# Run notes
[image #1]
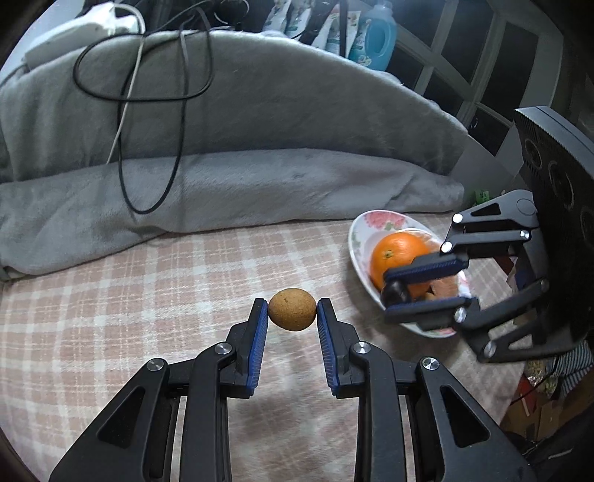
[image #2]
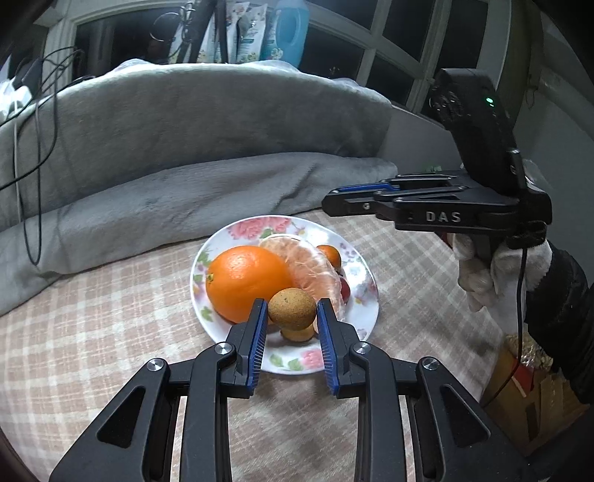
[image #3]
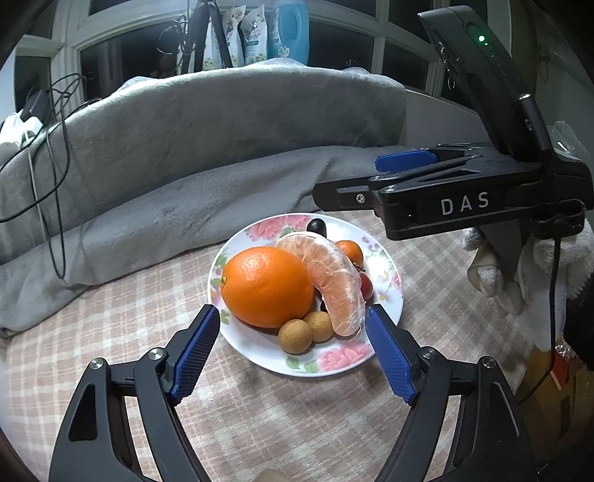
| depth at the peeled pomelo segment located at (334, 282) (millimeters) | 177 |
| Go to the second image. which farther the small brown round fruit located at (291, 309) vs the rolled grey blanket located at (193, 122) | rolled grey blanket |
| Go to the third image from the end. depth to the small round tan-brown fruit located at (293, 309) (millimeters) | 115 |
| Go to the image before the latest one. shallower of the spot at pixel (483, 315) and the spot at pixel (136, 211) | spot at pixel (136, 211) |
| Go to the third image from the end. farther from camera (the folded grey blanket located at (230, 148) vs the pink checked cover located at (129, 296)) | folded grey blanket |
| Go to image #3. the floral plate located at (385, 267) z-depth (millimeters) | 217 |
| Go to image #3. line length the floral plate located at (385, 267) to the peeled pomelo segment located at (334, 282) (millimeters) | 74 |
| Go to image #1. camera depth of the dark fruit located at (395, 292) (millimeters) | 132 |
